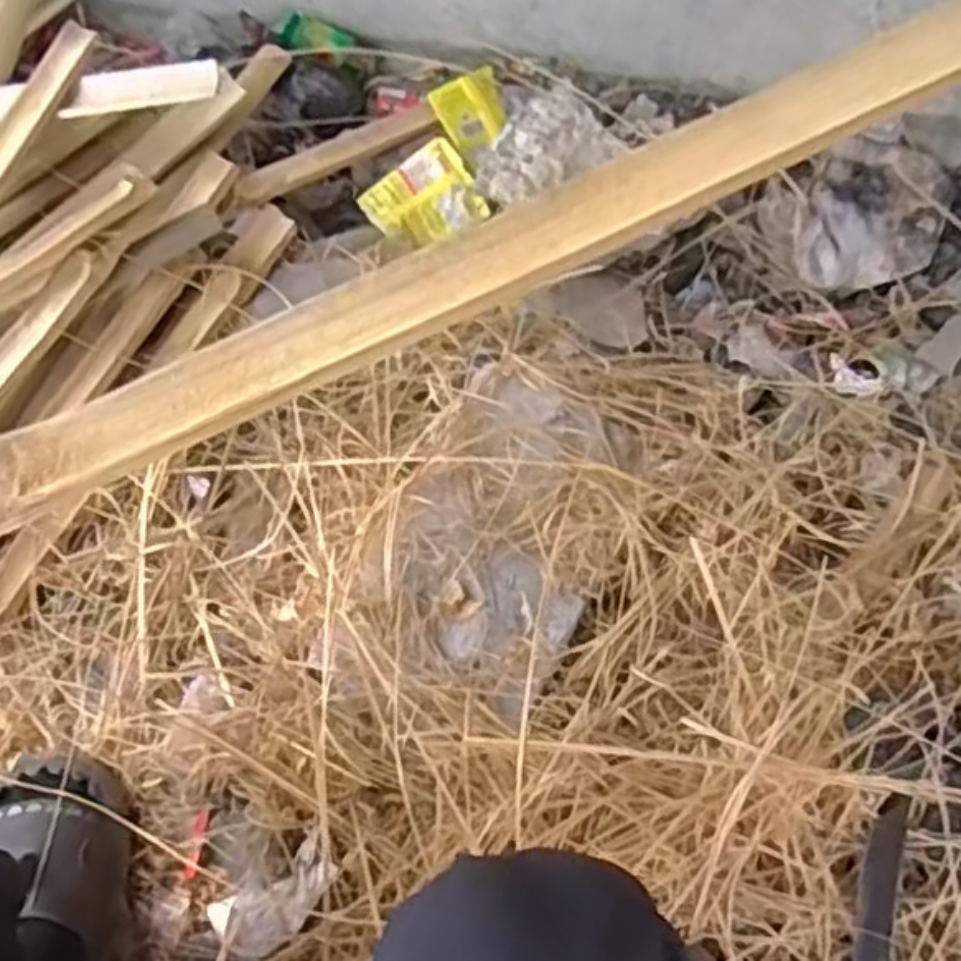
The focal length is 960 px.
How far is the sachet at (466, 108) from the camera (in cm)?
111.6
